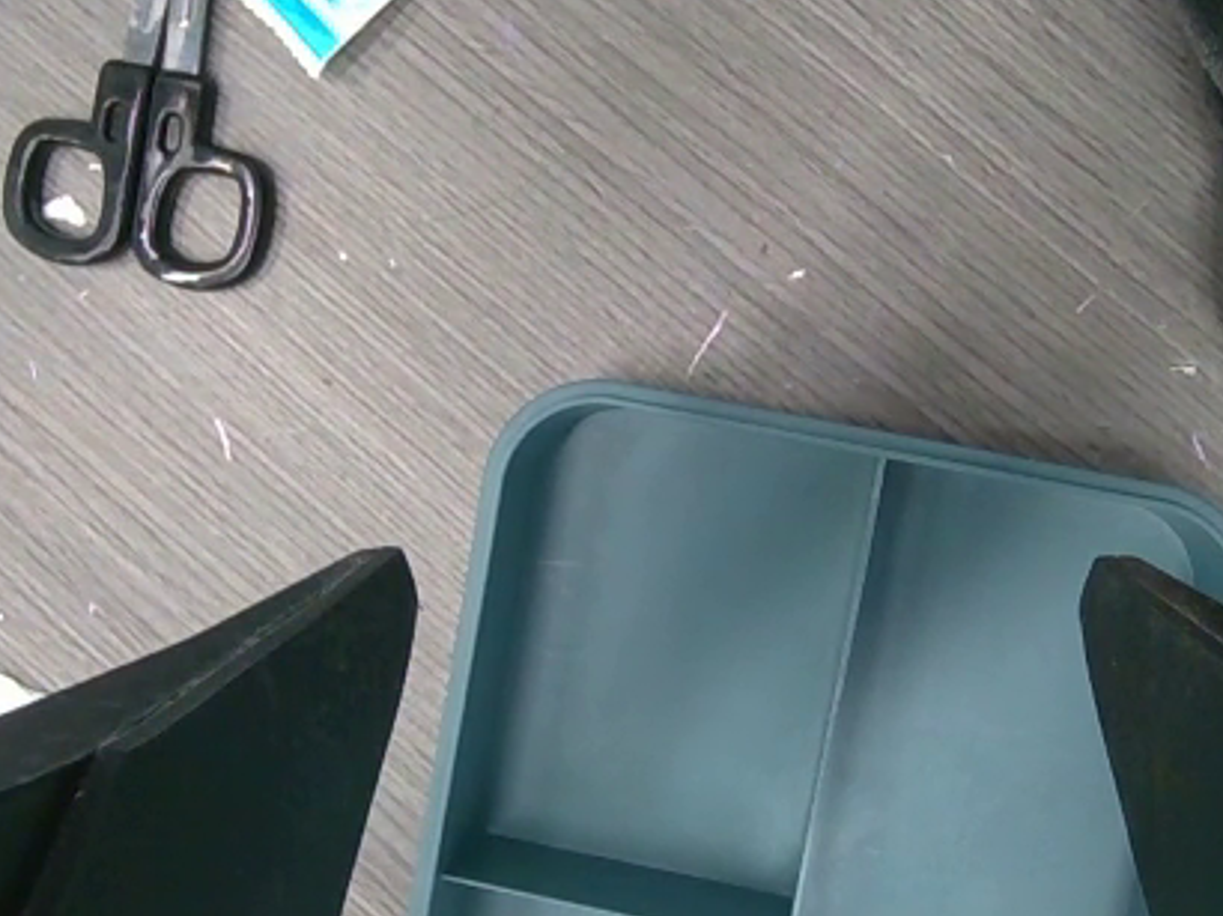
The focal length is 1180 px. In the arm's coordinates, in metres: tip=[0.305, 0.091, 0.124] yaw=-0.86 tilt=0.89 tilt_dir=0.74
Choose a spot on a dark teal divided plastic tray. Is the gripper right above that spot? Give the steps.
Dark teal divided plastic tray: at (780, 872)
Spot straight below the gripper: (769, 527)
Gap right in the picture ≈ 0.002 m
Gap up in the picture ≈ -0.078 m
Picture right, in the arm's axes = (cos(yaw), sin(yaw)) = (cos(-0.86), sin(-0.86)) = (0.652, -0.758)
Picture up, in the arm's axes = (-sin(yaw), cos(yaw)) = (0.758, 0.652)
Move = gap right × picture right + gap up × picture up = 0.002 × (0.652, -0.758) + (-0.078) × (0.758, 0.652) = (-0.058, -0.052) m
Target = tip + move = (0.305, 0.091) + (-0.058, -0.052) = (0.247, 0.039) m
Length of the move = √((-0.058)² + (-0.052)²) = 0.078 m
Lined up (within 0.02 m)? 0.078 ≥ 0.02, so no
